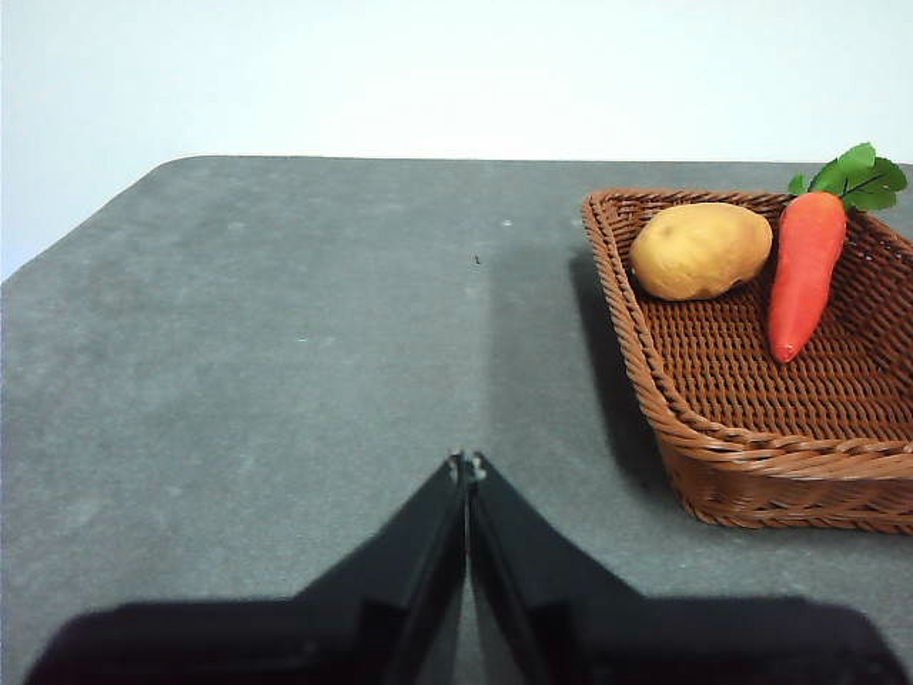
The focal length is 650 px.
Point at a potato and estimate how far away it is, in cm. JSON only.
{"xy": [699, 249], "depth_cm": 39.5}
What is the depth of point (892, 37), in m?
0.690
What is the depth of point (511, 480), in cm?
29.4
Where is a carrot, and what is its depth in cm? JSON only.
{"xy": [860, 179], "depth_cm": 42.6}
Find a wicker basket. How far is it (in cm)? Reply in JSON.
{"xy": [803, 441], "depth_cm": 21.6}
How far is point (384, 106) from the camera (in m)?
0.722
